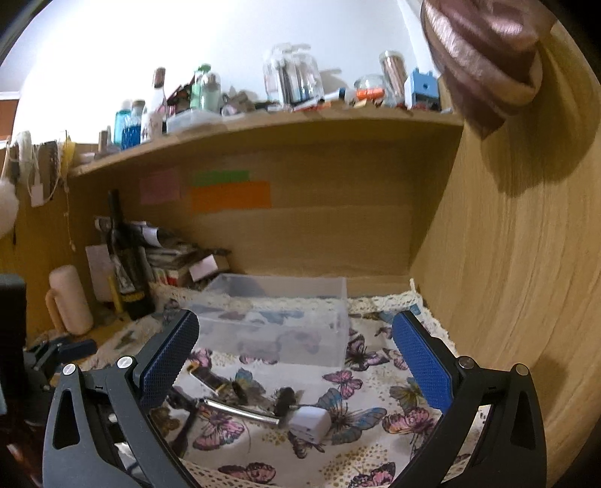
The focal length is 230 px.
<question>At what distance from the camera does the surface at x=269, y=332 appear? No need to be exact. Tell me briefly.</question>
<answer>It's 301 mm away.</answer>
<question>Is the metal bar seen at x=240, y=411 in excess of 100 mm from the lens?</question>
<answer>Yes</answer>
<question>If I'm looking through this camera, how far away is the surface at x=243, y=417? No need to be exact. Tell me briefly.</question>
<answer>The camera is 218 mm from the surface at x=243, y=417.</answer>
<question>Let me know the depth of the wooden shelf seen at x=263, y=124. No need to be exact. Tell me briefly.</question>
<answer>Maybe 257 mm.</answer>
